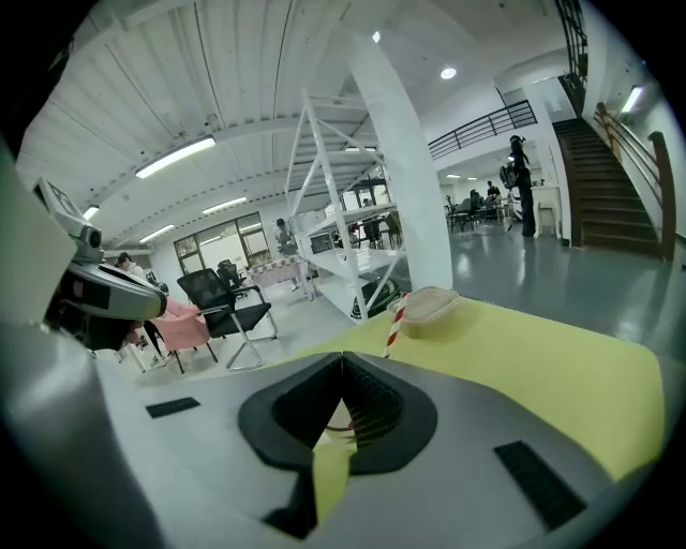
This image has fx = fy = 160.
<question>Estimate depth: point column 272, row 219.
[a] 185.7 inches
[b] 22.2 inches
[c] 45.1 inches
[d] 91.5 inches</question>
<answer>a</answer>
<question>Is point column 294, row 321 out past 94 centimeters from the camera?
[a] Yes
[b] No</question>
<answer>a</answer>
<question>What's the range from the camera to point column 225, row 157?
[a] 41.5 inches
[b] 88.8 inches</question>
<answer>b</answer>
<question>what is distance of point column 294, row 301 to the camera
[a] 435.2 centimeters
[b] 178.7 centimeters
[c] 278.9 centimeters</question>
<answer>c</answer>
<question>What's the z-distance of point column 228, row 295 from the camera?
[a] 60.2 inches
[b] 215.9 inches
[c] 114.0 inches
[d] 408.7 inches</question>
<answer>a</answer>
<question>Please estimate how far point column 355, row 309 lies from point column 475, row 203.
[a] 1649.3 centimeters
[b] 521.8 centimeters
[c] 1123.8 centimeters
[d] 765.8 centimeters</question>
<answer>b</answer>
